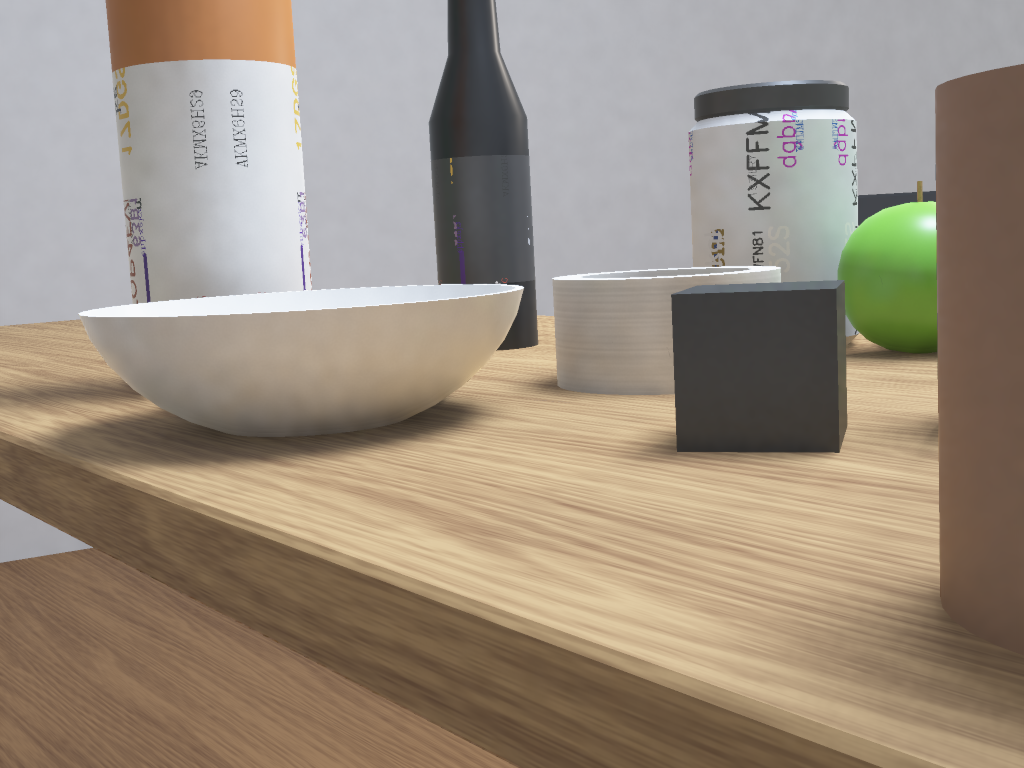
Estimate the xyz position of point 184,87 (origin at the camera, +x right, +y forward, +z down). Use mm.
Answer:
(-150, 562, -136)

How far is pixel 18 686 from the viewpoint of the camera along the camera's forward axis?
236.5 centimetres

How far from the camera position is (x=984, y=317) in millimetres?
192

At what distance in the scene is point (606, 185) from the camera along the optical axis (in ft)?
13.708

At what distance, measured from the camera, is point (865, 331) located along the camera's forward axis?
60.0 cm

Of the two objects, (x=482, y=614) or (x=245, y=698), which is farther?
(x=245, y=698)

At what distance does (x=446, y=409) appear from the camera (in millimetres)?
497

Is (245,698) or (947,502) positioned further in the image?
(245,698)

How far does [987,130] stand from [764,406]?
0.185 m

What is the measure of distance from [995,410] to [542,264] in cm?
391.1

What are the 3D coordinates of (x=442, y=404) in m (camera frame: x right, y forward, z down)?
(-0.029, 0.512, 0.009)

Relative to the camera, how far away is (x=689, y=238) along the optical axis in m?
4.365

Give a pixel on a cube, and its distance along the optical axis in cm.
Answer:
(760, 367), 36.6 cm

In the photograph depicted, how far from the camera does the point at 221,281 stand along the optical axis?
22.59 inches

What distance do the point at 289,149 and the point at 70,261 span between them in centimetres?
298.8

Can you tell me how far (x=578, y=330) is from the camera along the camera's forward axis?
52.4 centimetres

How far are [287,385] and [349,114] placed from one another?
134.95 inches

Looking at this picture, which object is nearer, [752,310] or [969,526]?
[969,526]
